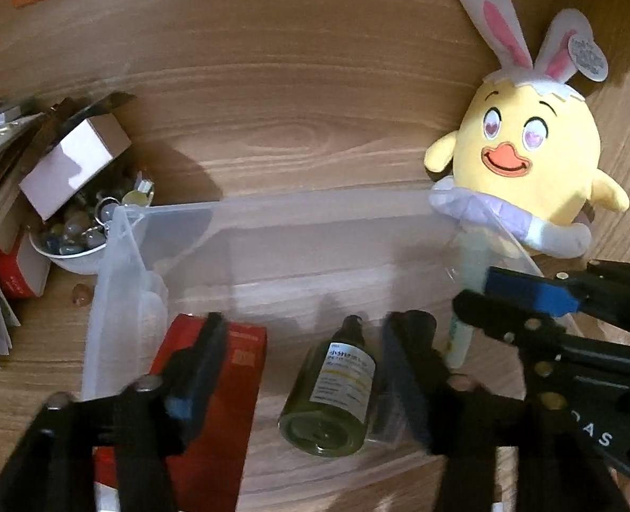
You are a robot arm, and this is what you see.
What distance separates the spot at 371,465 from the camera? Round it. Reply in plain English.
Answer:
In this image, the depth of the spot at 371,465 is roughly 16 cm.
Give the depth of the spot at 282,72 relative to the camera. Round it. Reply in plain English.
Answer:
The spot at 282,72 sits 24 cm from the camera.
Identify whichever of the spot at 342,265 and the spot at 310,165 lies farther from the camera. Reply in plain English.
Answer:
Measured from the camera, the farther of the spot at 342,265 and the spot at 310,165 is the spot at 310,165.
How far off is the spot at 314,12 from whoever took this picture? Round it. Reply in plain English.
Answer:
The z-distance from the camera to the spot at 314,12 is 20 cm.
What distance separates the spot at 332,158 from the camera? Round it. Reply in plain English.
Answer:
The spot at 332,158 is at a depth of 31 cm.
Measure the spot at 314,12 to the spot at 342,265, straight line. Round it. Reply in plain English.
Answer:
A straight line from the spot at 314,12 to the spot at 342,265 would be 21 cm long.
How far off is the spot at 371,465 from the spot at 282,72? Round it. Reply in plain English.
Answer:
A straight line from the spot at 282,72 to the spot at 371,465 would be 29 cm long.
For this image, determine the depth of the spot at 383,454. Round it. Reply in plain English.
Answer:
The z-distance from the camera to the spot at 383,454 is 17 cm.
